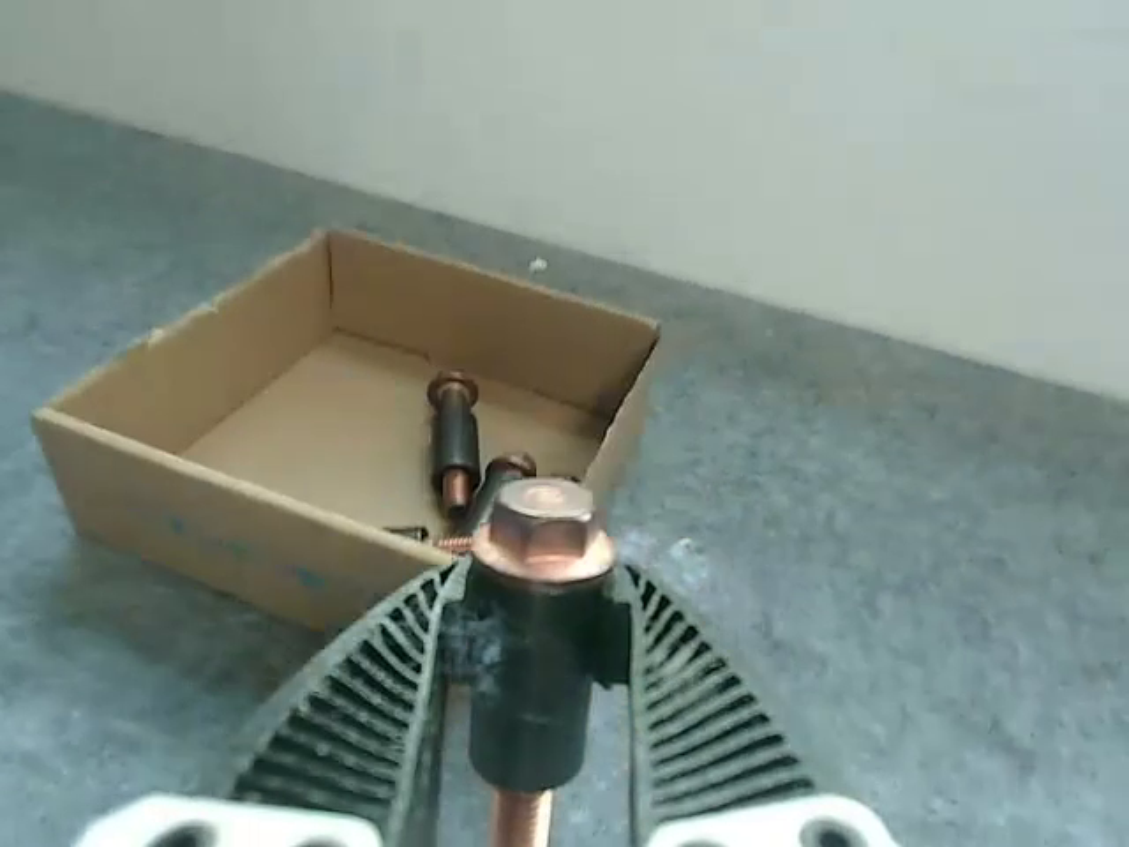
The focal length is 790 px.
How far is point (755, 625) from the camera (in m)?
0.266
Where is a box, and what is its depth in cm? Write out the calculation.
Location: (244, 450)
Edge pixels: (96, 538), (595, 304)
Apparent span = √((595 - 96)² + (538 - 304)²) = 551 px
Real span ≈ 19.1 cm
Depth = focal length × real span / apparent span = 790 × 19.1 / 551 = 27.4 cm
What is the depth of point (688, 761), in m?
0.084
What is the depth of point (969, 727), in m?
0.245
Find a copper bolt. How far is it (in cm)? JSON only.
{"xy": [519, 816], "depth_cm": 12.1}
